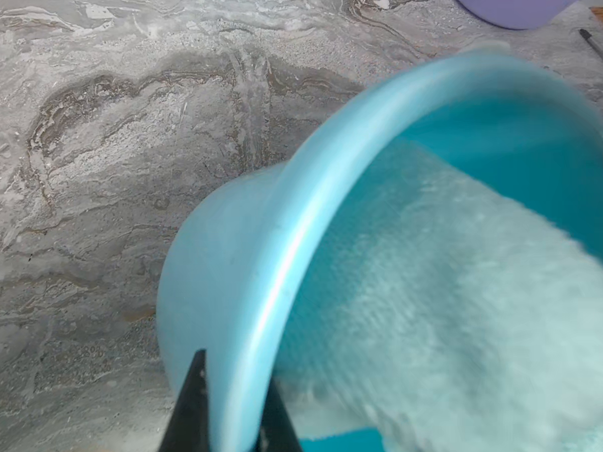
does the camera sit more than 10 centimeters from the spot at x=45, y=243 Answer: yep
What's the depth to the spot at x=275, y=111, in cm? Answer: 29.6 centimeters
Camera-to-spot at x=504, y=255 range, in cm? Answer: 7.6 centimeters
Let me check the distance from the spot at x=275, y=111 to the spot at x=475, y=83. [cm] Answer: 23.9 centimeters
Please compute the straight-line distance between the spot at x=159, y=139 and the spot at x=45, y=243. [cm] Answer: 11.8 centimeters
